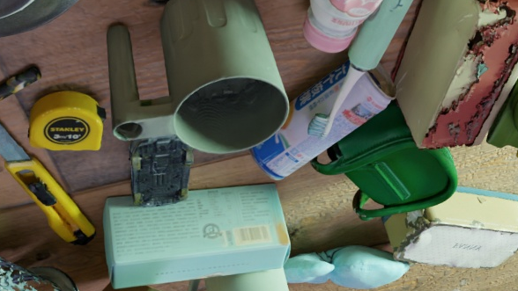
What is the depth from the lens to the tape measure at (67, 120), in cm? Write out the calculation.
Edges: (29, 116), (106, 115)
Physical span parallel to the image plane ≈ 6.3 cm
Span in pixels = √((106 − 29)² + (116 − 115)²) = 77 px
Focal length ≈ 810 px
Depth = focal length × physical span ÷ span in pixels = 810 × 6.3 ÷ 77 = 66.3 cm
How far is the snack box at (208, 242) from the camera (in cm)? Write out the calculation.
Edges: (104, 245), (287, 226)
Physical span parallel to the image plane ≈ 18.1 cm
Span in pixels = √((287 − 104)² + (245 − 226)²) = 184 px
Depth = focal length × physical span ÷ span in pixels = 810 × 18.1 ÷ 184 = 79.7 cm
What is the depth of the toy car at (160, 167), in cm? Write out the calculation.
Edges: (161, 137), (160, 205)
Physical span parallel to the image plane ≈ 6.2 cm
Span in pixels = √((161 − 160)² + (205 − 137)²) = 68 px
Depth = focal length × physical span ÷ span in pixels = 810 × 6.2 ÷ 68 = 73.9 cm
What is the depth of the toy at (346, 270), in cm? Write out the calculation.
Edges: (286, 261), (407, 271)
Physical span parallel to the image plane ≈ 14.0 cm
Span in pixels = √((407 − 286)² + (271 − 261)²) = 121 px
Depth = focal length × physical span ÷ span in pixels = 810 × 14.0 ÷ 121 = 93.7 cm
